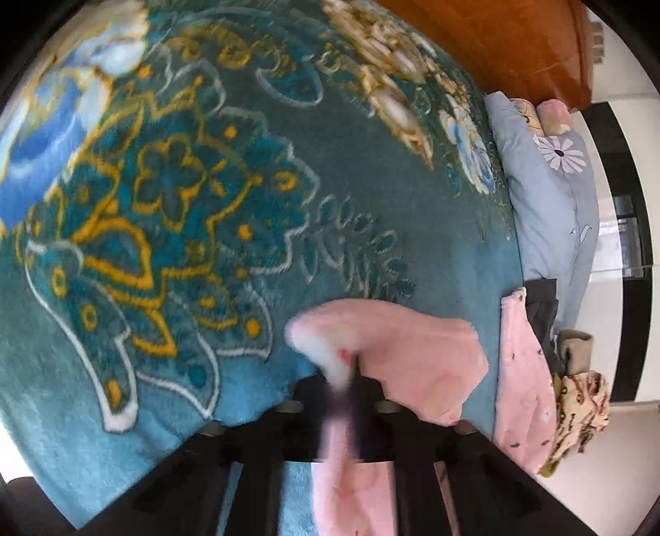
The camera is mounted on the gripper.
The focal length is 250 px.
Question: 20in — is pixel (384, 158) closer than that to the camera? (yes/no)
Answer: yes

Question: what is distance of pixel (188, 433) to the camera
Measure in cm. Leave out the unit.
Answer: 8.3

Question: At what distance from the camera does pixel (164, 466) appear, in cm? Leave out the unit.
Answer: 4.5

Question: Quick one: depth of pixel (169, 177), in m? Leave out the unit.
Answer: 0.084

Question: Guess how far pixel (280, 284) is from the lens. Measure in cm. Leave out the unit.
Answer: 11.6

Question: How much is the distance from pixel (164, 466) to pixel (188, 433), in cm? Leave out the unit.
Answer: 4.3

